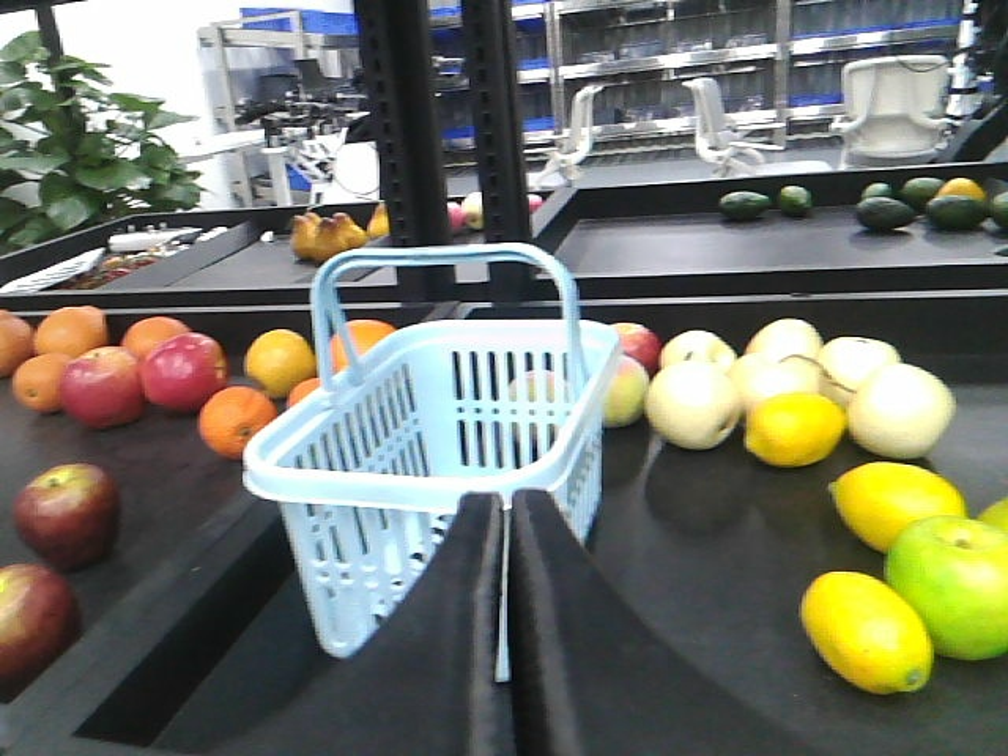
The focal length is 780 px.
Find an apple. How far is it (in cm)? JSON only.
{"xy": [947, 563], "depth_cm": 44.7}
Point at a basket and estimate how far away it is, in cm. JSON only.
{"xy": [457, 408], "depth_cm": 68.8}
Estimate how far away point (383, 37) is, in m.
0.945
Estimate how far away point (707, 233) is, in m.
1.499
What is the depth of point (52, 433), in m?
0.933
